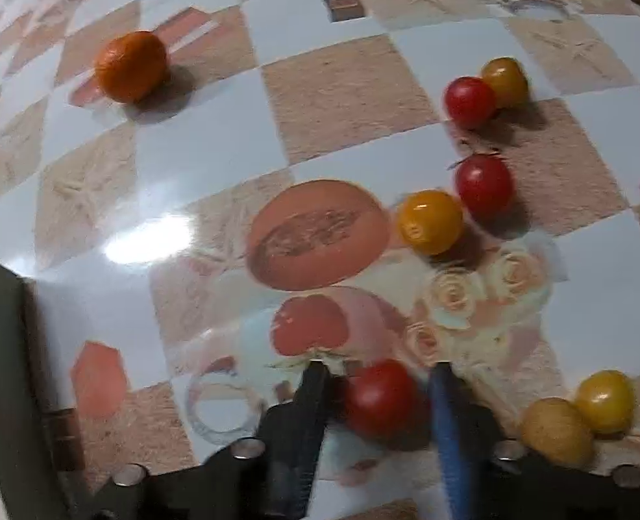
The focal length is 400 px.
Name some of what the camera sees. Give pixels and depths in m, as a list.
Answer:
- red cherry tomato (384, 399): 0.109 m

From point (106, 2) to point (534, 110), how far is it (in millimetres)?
305

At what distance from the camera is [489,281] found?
131 millimetres

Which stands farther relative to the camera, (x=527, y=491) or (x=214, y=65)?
(x=214, y=65)

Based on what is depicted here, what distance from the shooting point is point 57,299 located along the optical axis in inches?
5.93

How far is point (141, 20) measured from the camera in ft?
0.686

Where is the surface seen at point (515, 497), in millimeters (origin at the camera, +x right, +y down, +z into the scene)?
(36, 46, 60)

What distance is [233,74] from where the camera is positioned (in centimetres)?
17.8

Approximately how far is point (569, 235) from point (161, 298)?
0.521ft

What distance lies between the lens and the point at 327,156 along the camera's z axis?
0.155 meters

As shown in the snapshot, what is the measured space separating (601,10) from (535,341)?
0.231 metres

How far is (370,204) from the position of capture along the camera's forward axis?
0.146m

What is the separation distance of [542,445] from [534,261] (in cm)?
6.7

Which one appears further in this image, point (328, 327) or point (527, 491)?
point (328, 327)

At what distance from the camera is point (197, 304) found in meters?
0.142

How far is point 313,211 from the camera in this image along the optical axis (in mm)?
148

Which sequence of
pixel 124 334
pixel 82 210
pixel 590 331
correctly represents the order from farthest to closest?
pixel 82 210 → pixel 124 334 → pixel 590 331

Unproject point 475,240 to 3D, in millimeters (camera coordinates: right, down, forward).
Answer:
(56, -7, 137)
